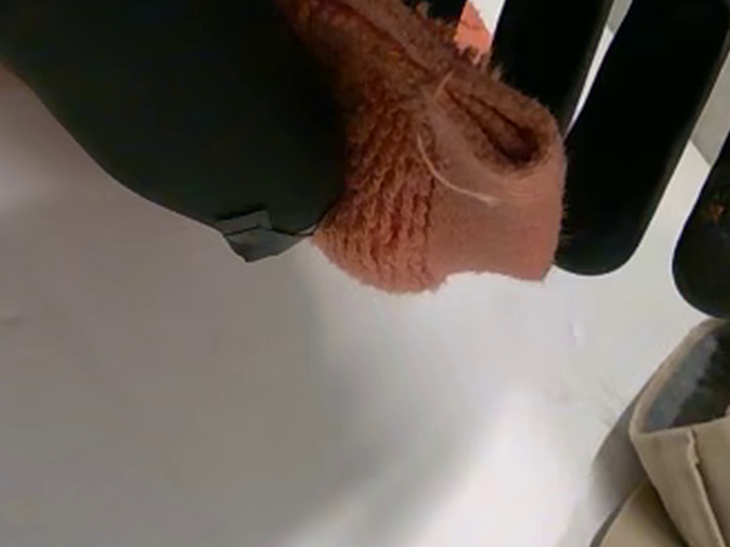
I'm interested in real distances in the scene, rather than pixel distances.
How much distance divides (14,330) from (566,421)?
0.169 meters

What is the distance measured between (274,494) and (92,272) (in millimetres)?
57

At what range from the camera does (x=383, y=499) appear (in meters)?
0.197

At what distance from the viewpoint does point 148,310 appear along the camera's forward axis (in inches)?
7.21

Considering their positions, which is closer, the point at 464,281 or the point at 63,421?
the point at 63,421

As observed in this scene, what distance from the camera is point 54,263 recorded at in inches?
6.88

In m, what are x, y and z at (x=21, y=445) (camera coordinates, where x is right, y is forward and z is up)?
(-0.056, 0.149, -0.028)

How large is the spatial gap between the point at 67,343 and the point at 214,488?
38mm

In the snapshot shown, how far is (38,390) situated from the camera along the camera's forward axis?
0.515ft

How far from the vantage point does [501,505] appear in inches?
8.80

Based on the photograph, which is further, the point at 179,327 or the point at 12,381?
the point at 179,327

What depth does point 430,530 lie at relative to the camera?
0.201 meters

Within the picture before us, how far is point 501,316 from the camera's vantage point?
27.7 cm

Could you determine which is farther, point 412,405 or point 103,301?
point 412,405

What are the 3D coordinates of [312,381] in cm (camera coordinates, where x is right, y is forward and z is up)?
(-1.2, 20.3, -2.5)

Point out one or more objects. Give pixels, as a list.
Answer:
- towel (428, 167)

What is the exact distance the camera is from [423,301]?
25.2 cm
